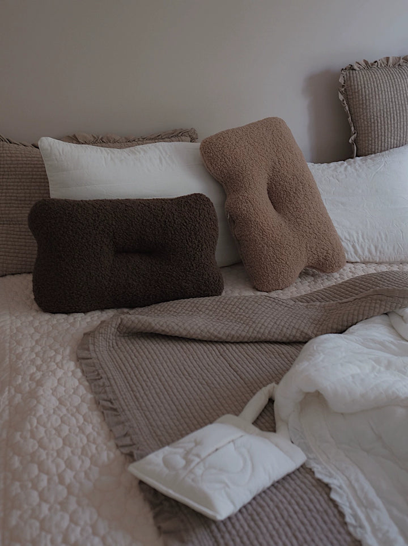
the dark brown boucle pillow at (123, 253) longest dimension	1.5 ft
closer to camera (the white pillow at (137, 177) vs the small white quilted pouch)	the small white quilted pouch
